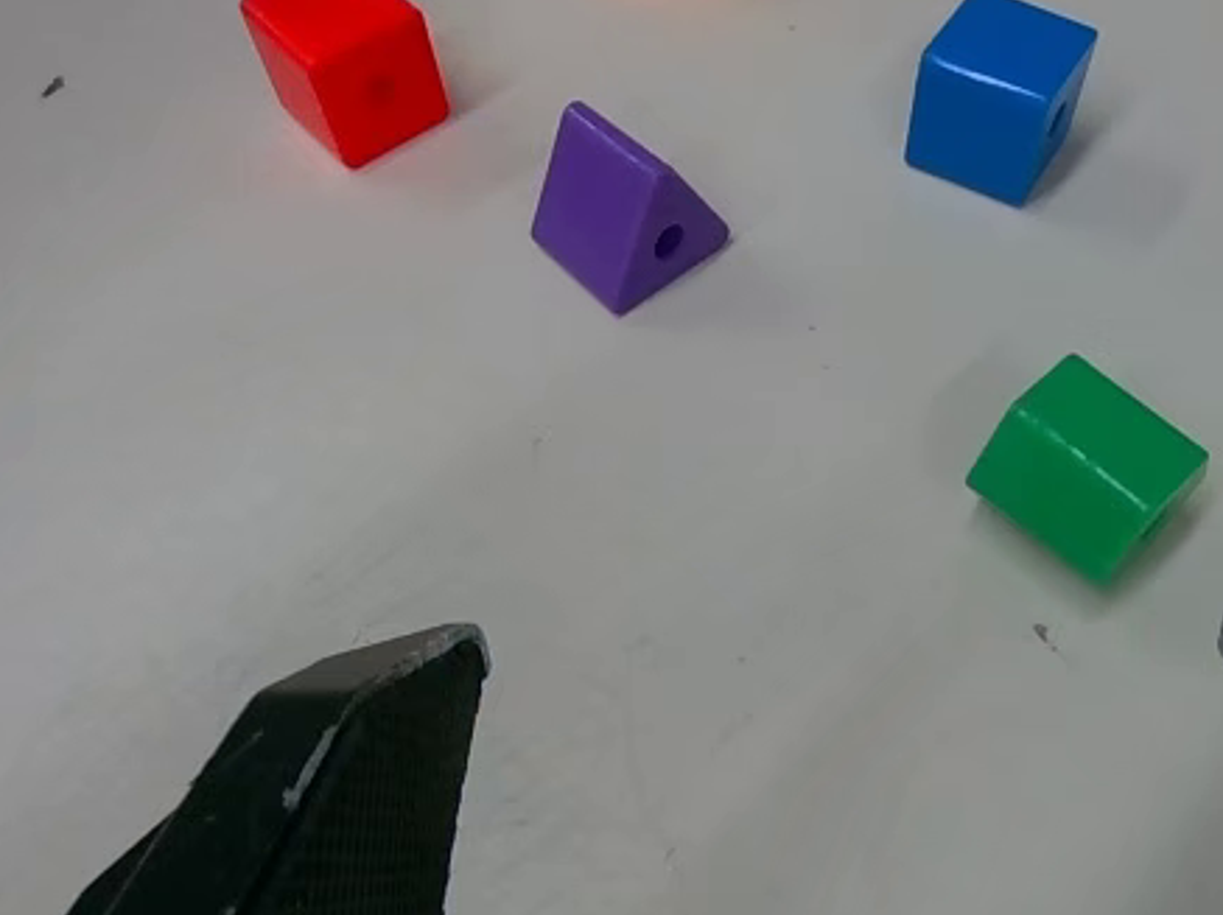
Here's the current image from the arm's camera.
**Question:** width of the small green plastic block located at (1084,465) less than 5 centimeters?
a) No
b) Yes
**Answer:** b

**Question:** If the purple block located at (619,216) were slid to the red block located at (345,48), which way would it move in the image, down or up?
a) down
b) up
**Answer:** b

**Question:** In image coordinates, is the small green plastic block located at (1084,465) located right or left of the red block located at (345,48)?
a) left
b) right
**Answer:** b

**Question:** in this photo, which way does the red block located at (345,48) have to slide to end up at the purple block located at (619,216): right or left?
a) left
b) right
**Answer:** b

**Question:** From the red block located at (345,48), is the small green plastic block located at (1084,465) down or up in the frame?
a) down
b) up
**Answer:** a

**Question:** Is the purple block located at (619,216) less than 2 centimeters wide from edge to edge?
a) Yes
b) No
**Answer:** b

